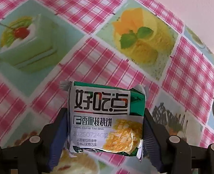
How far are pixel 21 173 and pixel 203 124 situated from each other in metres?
0.266

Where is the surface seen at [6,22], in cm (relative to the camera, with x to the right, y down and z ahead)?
(-14.1, -8.7, 15.7)

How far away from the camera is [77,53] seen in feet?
0.589

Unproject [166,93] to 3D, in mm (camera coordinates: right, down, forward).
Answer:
(87, 11, 205)

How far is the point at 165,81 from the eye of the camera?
21.0 cm

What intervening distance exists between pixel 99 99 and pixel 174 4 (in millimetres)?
268

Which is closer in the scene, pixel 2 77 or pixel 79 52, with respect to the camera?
pixel 2 77

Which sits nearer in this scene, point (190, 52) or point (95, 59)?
point (95, 59)

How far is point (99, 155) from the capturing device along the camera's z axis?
0.500ft

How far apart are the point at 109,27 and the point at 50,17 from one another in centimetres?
9.0

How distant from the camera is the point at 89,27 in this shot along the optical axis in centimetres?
19.7

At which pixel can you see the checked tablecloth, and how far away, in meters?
(12, 57), 0.150 meters

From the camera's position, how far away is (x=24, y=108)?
141 mm

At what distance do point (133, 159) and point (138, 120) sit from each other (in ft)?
0.287

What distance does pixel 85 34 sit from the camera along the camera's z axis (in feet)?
0.630

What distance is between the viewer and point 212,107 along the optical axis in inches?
9.10

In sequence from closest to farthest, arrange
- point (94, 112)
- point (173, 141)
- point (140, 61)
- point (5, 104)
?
point (173, 141), point (94, 112), point (5, 104), point (140, 61)

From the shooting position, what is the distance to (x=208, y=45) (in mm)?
268
